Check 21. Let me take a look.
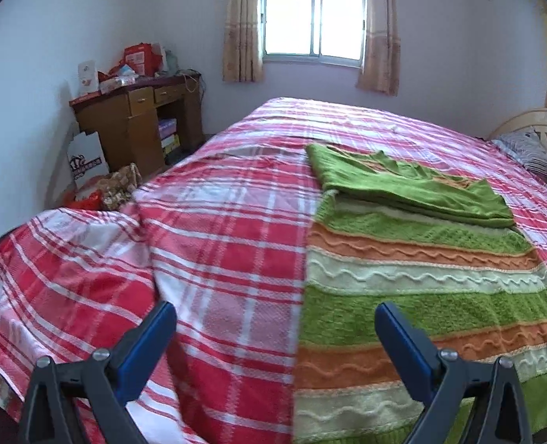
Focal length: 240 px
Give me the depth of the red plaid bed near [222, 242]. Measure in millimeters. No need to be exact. ~238 mm
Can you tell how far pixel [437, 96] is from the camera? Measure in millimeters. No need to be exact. ~1667 mm
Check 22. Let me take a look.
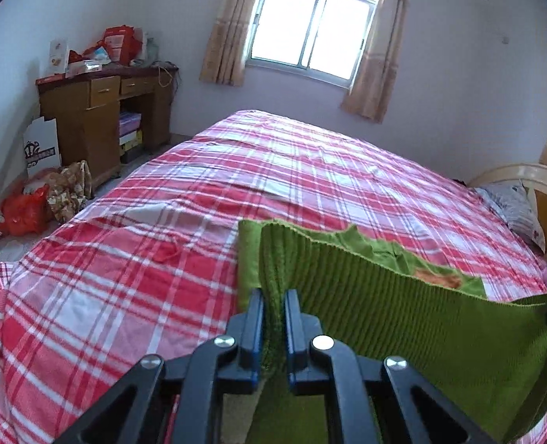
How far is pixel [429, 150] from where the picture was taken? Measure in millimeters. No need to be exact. ~1868 mm
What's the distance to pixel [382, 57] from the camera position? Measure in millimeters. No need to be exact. ~1480 mm
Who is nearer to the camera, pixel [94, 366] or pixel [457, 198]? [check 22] pixel [94, 366]
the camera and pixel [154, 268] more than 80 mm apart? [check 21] yes
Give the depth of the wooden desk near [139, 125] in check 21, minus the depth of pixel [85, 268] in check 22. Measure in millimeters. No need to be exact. 1117 mm
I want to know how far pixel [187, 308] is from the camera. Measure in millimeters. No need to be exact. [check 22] ~194 mm
